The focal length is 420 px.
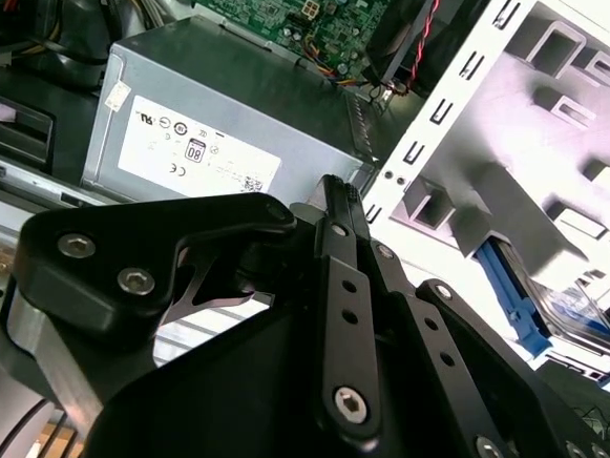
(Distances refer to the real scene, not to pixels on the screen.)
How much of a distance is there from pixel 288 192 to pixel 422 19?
10.4cm

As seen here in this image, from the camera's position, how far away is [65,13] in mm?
315

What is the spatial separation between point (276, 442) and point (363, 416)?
1.4 cm

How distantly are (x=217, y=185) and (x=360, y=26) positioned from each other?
0.17m

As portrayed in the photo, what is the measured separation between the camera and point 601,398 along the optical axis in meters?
1.77

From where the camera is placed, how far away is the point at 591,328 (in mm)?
311

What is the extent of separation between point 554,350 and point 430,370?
26.1 cm

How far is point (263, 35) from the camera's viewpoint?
313mm

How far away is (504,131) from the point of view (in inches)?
14.06

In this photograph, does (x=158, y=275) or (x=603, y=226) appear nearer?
(x=158, y=275)

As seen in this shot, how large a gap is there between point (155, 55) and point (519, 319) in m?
0.29

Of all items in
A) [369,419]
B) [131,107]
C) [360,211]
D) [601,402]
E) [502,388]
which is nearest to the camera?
[369,419]

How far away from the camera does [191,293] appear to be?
0.10 metres

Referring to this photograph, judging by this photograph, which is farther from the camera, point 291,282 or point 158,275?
point 291,282

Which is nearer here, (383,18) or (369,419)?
(369,419)

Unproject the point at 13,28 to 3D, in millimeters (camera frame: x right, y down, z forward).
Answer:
(-208, -142, 292)

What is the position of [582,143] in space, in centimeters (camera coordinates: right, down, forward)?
(24.2, -7.5, 35.9)

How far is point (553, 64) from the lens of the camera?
0.30 m

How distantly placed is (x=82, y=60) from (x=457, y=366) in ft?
1.19

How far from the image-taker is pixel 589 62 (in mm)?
303

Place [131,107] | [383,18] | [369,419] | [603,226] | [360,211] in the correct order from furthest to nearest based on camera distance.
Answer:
1. [603,226]
2. [383,18]
3. [131,107]
4. [360,211]
5. [369,419]

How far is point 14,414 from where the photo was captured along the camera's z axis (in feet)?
1.35

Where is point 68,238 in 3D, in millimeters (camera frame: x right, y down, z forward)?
(-43, 2, 75)
